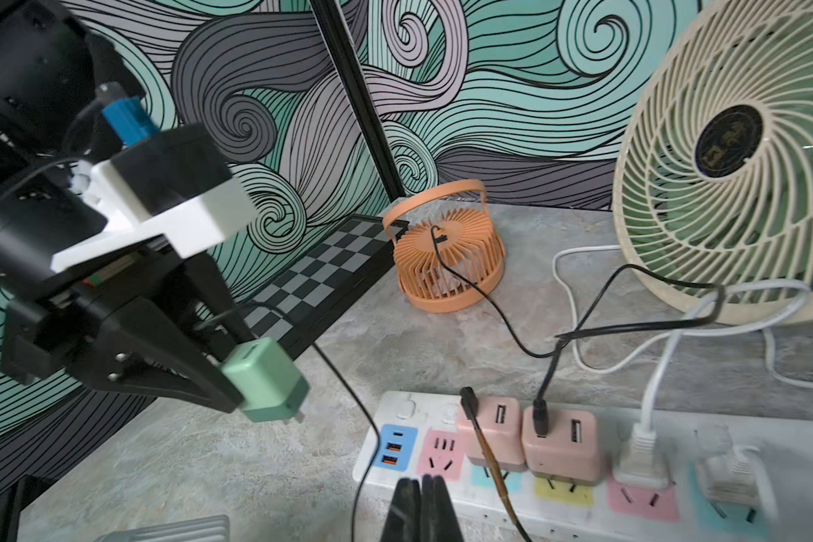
**If the image were mirrored left-to-right, which side would the green adapter be on relative to the slatted round fan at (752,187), left or right?**
right

**To centre the green adapter in view, should the wrist camera pan left or right?**
left

**Is a rightward sweep from the image centre the one that risks meeting the slatted round fan?**
yes

